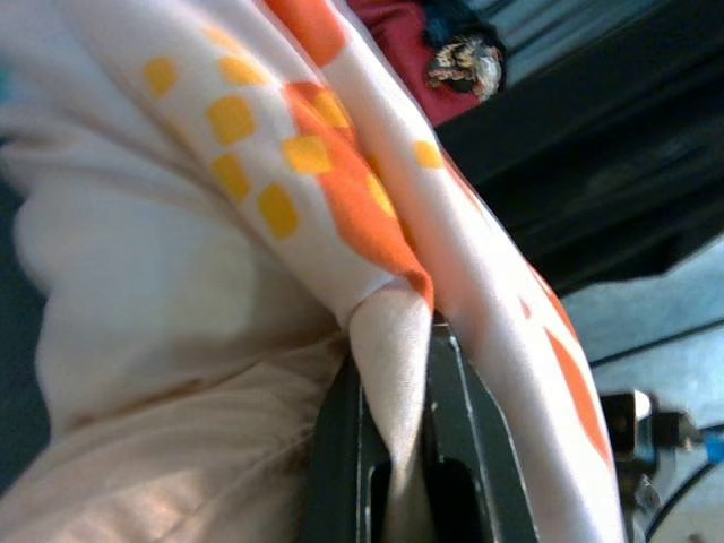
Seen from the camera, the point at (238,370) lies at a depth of 9.7 centimeters.
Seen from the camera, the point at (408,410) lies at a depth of 7.0 centimeters.
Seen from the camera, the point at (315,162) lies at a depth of 8.8 centimeters.
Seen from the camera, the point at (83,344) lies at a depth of 9.7 centimeters.
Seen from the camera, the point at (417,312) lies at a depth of 7.5 centimeters.
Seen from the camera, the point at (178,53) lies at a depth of 9.8 centimeters.
